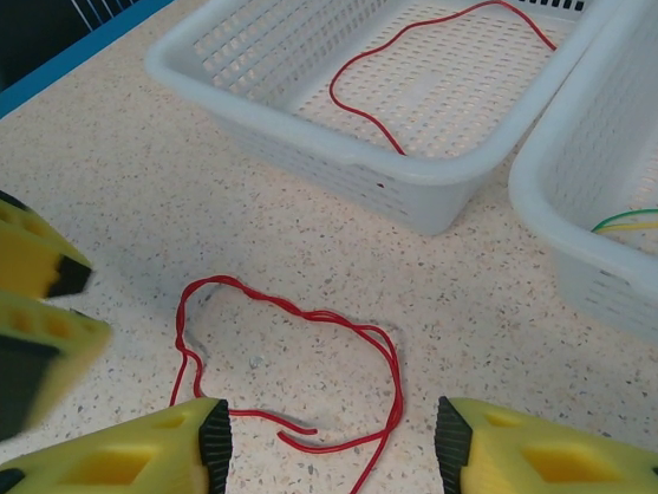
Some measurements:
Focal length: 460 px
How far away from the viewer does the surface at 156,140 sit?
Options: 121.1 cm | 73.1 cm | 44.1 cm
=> 44.1 cm
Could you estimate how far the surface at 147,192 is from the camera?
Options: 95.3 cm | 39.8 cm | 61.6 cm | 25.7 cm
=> 39.8 cm
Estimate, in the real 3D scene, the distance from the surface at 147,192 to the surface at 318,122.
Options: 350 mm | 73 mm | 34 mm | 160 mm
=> 160 mm
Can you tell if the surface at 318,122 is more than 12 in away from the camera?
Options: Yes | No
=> Yes
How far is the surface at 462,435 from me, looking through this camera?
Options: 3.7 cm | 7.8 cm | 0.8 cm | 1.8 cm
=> 7.8 cm
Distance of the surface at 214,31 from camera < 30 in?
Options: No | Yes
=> Yes
